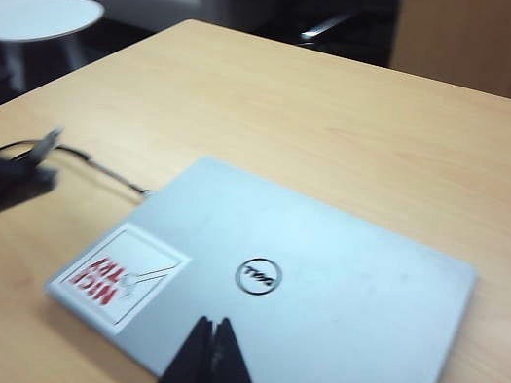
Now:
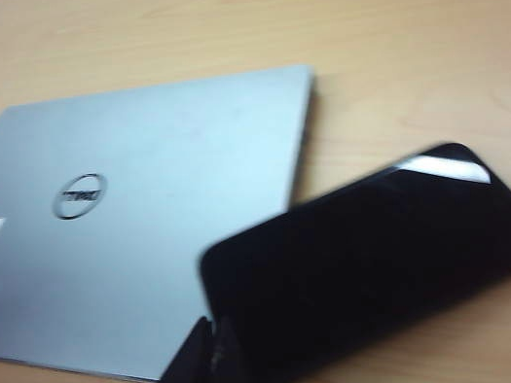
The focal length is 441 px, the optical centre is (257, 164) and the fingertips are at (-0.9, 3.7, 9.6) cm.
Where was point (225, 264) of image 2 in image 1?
out of view
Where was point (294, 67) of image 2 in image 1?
[462, 264]
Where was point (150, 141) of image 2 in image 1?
[325, 261]
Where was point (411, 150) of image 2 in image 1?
out of view
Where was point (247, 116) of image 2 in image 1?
[414, 287]
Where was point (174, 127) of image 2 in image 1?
[349, 261]
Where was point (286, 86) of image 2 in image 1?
[453, 278]
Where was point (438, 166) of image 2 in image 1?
out of view
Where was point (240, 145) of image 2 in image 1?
[404, 311]
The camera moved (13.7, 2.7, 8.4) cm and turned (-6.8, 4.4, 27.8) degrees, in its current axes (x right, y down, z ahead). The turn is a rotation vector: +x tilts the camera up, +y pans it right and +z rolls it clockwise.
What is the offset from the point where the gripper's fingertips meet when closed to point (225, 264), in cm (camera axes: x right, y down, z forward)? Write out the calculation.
Same point in image 1: out of view, so can't triangulate
Estimated depth: about 23.2 cm
Right of the camera = (x - centre x) * depth / focal length = (225 - 257) * 23.2 / 441 = -1.7 cm
Down from the camera = (y - centre y) * depth / focal length = (264 - 164) * 23.2 / 441 = 5.3 cm
From the fingertips = (right, down, depth) - fingertips = (-1.7, 5.3, 23.2) - (-0.9, 3.7, 9.6) = (-0.8, 1.6, 13.6) cm
Between the fingers? no
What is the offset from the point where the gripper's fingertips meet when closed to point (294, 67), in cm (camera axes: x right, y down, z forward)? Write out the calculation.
Same point in image 1: (462, 264)
Lens distortion: small
Without the rotation = (462, 264) rotated by (6.8, -4.4, -27.8) degrees = (432, 115)
Shift in x = 432 - 294 = 138 px
Pixels from centre = 432 - 257 = 175 px
Depth = (focal length * move right - pixels from centre * move ahead) / shift = (441 * 13.7 - 175 * 8.4) / 138 = (6041.7 - 1470) / 138 = 4571.7 / 138 = 33.1 cm
Right of the camera = (x - centre x) * depth / focal length = (294 - 257) * 33.1 / 441 = 2.8 cm
Down from the camera = (y - centre y) * depth / focal length = (67 - 164) * 33.1 / 441 = -7.3 cm
From the fingertips = (right, down, depth) - fingertips = (2.8, -7.3, 33.1) - (-0.9, 3.7, 9.6) = (3.7, -11.0, 23.5) cm
Between the fingers? no
